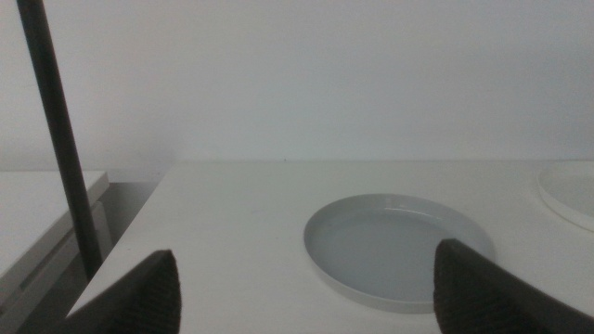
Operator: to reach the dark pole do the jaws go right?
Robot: No.
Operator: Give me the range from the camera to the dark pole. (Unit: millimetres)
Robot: 420
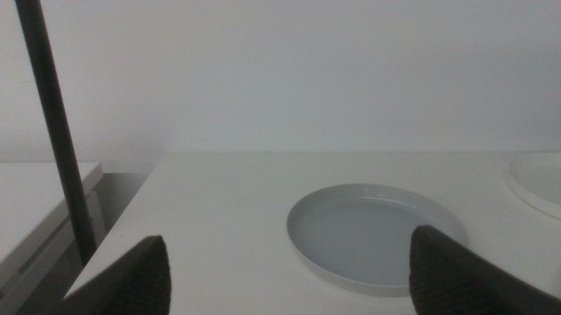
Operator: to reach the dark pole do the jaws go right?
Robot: No.
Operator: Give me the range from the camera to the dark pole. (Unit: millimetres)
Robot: 344
